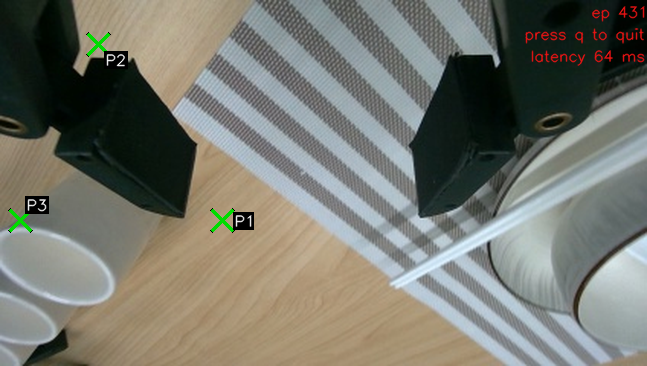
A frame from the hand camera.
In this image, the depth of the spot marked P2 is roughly 17.8 cm.
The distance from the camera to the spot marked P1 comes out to 24.7 cm.
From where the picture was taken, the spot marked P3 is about 16.7 cm away.
